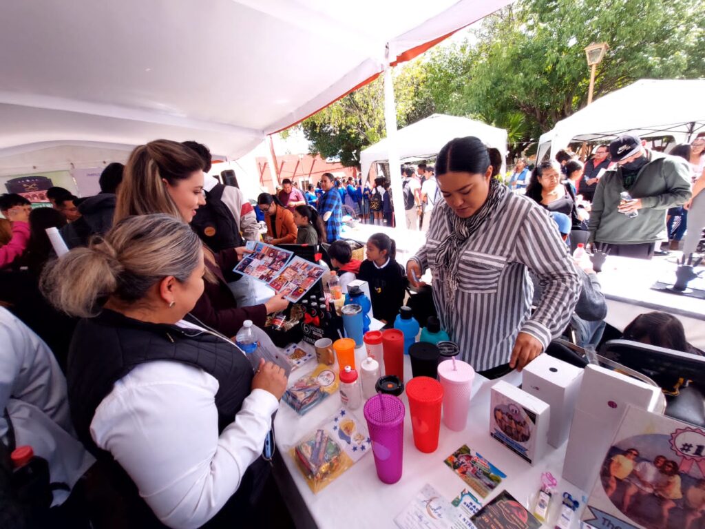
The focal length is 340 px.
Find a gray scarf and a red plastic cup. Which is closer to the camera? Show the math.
Gray scarf: pixel (463, 235), depth ≈ 111.5 cm
Red plastic cup: pixel (425, 411), depth ≈ 77.5 cm
Depths: 77.5 < 111.5
Closer to the camera: red plastic cup
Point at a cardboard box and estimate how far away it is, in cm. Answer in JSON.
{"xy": [600, 419], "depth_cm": 66.7}
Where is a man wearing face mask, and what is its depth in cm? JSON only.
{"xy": [646, 199], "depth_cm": 198.3}
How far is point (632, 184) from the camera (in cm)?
208.0
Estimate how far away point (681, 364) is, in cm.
73.7
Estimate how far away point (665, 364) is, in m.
0.753
